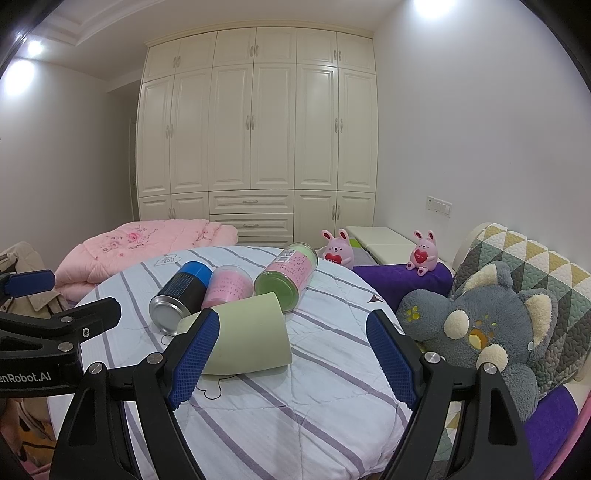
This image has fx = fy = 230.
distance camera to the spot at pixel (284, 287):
30 centimeters
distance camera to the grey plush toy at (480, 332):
43 centimeters
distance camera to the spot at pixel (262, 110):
172 centimeters
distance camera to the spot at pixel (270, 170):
193 centimeters
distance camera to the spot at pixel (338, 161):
194 centimeters
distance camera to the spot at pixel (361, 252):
131 centimeters
